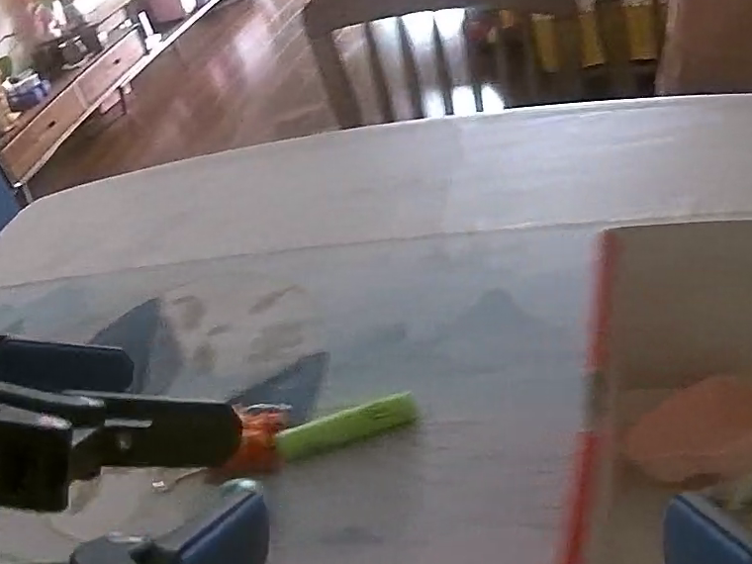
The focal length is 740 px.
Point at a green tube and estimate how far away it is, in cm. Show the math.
Pixel: (366, 421)
Edges: (276, 449), (416, 405)
Size in pixels = sqrt((416 - 276)^2 + (449 - 405)^2) = 147 px
Physical size ≈ 8.3 cm
Depth = focal length * physical size / size in pixels = 740 * 8.3 / 147 = 41.8 cm
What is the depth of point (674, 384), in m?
0.380
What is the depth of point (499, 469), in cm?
37.6
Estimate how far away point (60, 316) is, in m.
0.581
